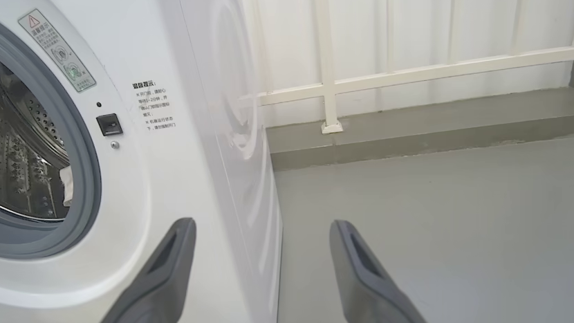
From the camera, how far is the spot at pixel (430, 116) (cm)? 117.1 centimeters
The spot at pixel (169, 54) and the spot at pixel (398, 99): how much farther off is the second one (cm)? 96.1 centimeters
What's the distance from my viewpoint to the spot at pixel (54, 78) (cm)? 31.0 centimeters
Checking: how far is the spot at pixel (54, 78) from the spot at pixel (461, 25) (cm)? 112.0 centimeters
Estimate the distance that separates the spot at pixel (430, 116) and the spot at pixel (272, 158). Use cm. 53.9 centimeters
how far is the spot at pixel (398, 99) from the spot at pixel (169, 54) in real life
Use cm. 108.6 centimeters
